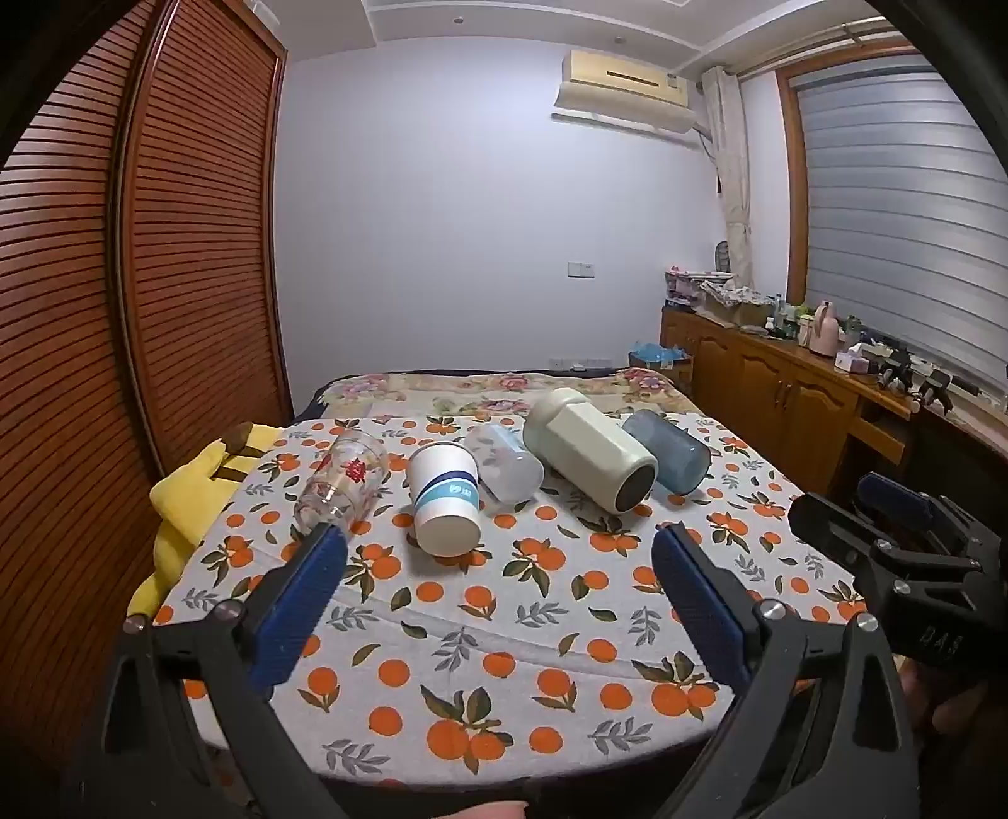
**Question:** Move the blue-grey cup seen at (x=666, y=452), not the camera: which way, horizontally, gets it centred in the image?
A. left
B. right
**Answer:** A. left

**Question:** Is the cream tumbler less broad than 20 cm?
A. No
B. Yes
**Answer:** B. Yes

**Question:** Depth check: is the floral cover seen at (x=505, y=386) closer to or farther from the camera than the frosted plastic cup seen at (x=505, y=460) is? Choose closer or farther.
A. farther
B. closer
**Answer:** A. farther

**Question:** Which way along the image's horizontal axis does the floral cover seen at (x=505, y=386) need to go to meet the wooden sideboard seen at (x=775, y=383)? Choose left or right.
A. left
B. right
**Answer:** B. right

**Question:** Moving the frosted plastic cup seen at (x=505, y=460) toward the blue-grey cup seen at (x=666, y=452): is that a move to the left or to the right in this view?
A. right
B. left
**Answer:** A. right

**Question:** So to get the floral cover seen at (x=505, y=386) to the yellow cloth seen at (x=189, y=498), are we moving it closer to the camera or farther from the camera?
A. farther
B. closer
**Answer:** B. closer

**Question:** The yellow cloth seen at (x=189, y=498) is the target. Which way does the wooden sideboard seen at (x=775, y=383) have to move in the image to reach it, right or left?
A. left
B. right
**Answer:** A. left

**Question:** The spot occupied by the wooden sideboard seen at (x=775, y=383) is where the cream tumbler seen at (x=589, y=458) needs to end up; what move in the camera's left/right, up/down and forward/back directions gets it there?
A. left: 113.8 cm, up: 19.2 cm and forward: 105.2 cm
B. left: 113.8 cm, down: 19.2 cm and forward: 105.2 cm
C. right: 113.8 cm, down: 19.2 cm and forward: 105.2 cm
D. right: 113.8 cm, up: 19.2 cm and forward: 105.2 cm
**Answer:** D. right: 113.8 cm, up: 19.2 cm and forward: 105.2 cm

